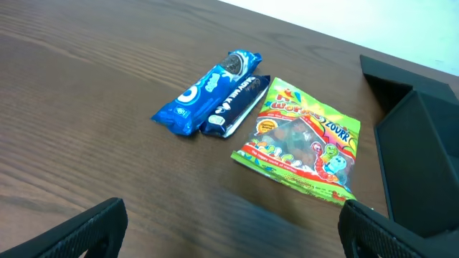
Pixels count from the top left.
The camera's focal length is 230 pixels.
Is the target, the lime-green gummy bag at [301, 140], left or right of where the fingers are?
Right.
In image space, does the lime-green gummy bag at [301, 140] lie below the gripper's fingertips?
No.
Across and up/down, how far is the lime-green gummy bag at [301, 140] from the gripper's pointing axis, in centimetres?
The sideways and vertical offset from the gripper's axis to the lime-green gummy bag at [301, 140] is 8.3 cm to the right and 6.0 cm down.
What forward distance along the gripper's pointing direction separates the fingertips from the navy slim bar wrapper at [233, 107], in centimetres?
About 19.7 cm, forward only.
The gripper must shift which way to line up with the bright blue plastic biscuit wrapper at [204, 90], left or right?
Left.
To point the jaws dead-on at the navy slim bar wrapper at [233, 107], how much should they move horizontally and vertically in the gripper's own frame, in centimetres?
It's 0.3 cm to the right and 3.0 cm down.
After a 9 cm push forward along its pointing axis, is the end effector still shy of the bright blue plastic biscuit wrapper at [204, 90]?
Yes
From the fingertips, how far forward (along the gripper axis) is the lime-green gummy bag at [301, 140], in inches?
6.7 in.
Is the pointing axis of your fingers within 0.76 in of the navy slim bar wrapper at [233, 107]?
No
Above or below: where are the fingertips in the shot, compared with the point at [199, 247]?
In the shot, the fingertips are above the point at [199, 247].
